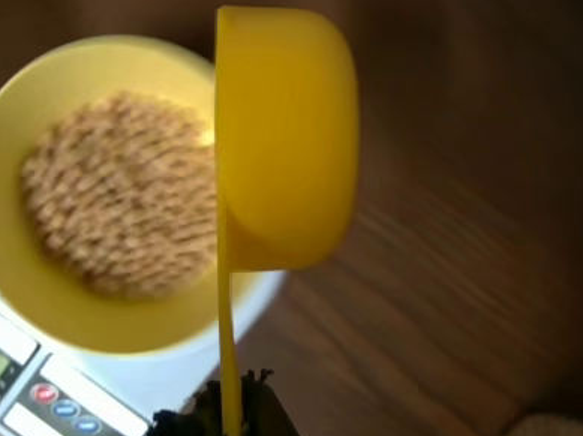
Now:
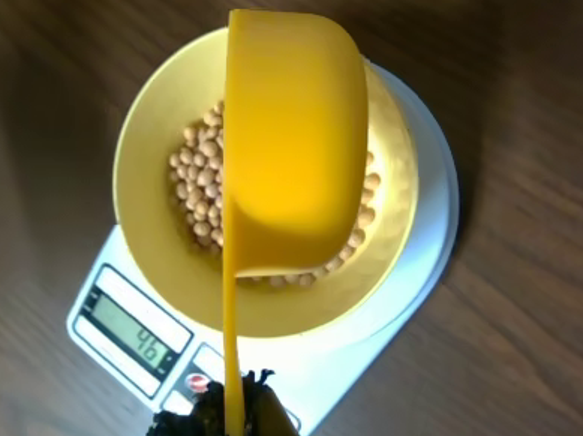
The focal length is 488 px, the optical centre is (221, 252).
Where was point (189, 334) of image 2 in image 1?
[35, 345]
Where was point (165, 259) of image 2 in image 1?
[20, 271]
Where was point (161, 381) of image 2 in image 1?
[1, 394]
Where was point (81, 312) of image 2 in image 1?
out of view
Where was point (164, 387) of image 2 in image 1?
[4, 400]
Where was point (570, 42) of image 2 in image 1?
[380, 94]
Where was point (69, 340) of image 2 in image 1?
out of view
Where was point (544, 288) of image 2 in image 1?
[355, 294]
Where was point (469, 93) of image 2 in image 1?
hidden
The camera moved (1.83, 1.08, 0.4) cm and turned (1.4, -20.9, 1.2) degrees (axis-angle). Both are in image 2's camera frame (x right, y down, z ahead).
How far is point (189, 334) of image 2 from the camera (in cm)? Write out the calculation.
Same point in image 1: (35, 345)
Lens distortion: small
Without the rotation = (35, 345) rotated by (-1.4, 20.9, -1.2) degrees = (223, 353)
Disparity in x = 223 - 189 = 34 px
Pixels from centre = 223 - 221 = 2 px
Depth = (focal length * move right - pixels from centre * move ahead) / disparity = (488 * 1.83 - 2 * 0.4) / 34 = (893.04 - 0.8) / 34 = 892.24 / 34 = 26.2 cm
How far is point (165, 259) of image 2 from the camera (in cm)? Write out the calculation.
Same point in image 1: (20, 271)
Lens distortion: small
Without the rotation = (20, 271) rotated by (-1.4, 20.9, -1.2) degrees = (209, 283)
Disparity in x = 209 - 165 = 44 px
Pixels from centre = 209 - 221 = -12 px
Depth = (focal length * move right - pixels from centre * move ahead) / disparity = (488 * 1.83 - (-12) * 0.4) / 44 = (893.04 - (-4.8)) / 44 = 897.84 / 44 = 20.4 cm
